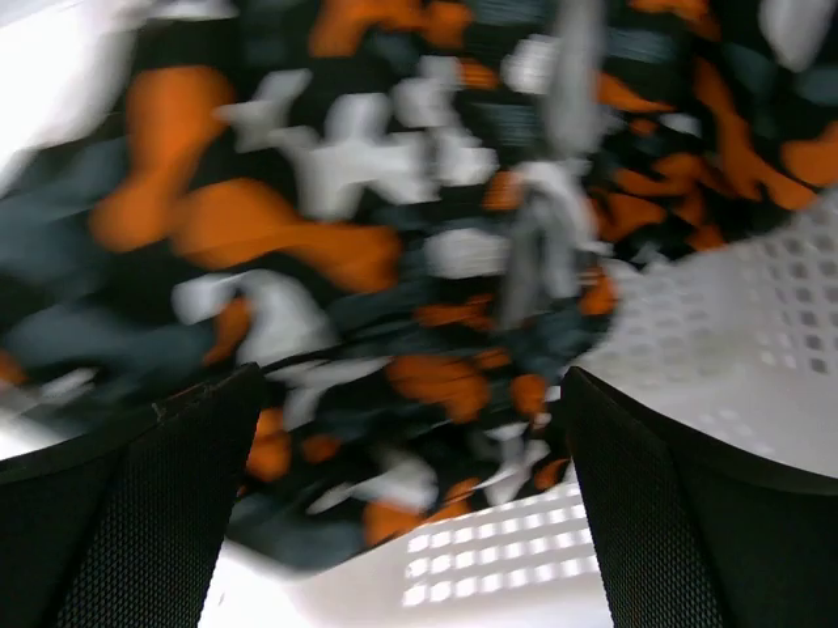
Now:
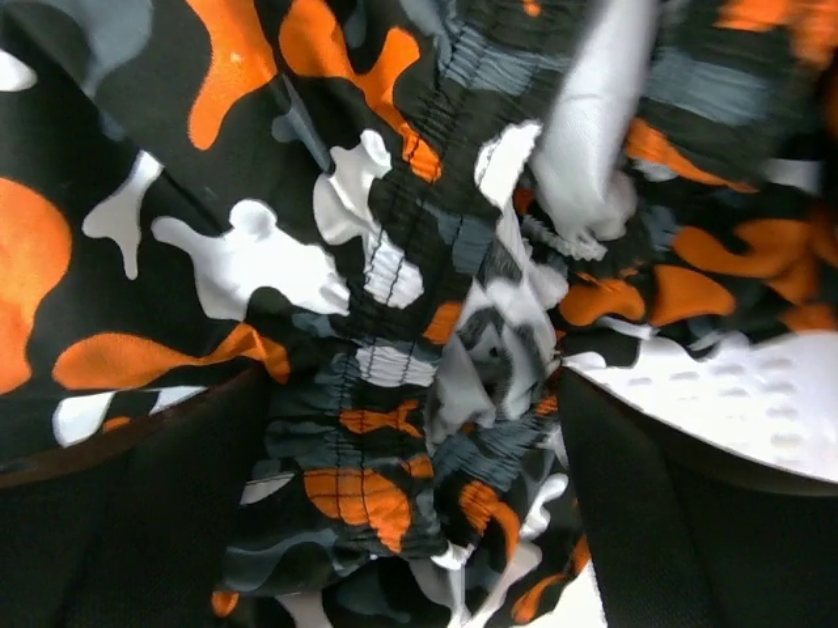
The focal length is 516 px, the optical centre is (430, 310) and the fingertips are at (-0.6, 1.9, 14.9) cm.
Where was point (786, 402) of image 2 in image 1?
[698, 308]
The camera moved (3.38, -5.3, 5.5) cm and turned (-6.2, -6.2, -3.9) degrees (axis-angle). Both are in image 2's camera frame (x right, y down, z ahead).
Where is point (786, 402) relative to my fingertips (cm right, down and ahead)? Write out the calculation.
In image 1: (698, 308)
Lens distortion: small
Corrected for the turn = (698, 308) rotated by (6.2, 6.2, 3.9) degrees = (776, 272)
Parallax in y = 272 - 402 = -130 px
Pixels from centre = 272 - 310 = -38 px
Depth = (focal length × move down - pixels from centre × move ahead) / parallax = (516 × (-5.3) - (-38) × 5.5) / (-130) = (-2734.8 - (-209)) / (-130) = -2525.8 / (-130) = 19.4 cm
Right of the camera ≈ 13.6 cm
Down from the camera ≈ 3.5 cm
From the fingertips = (right, down, depth) - fingertips = (13.6, 3.5, 19.4) - (-0.6, 1.9, 14.9) = (14.2, 1.6, 4.5) cm
Would closing now pinch that exact spot? no
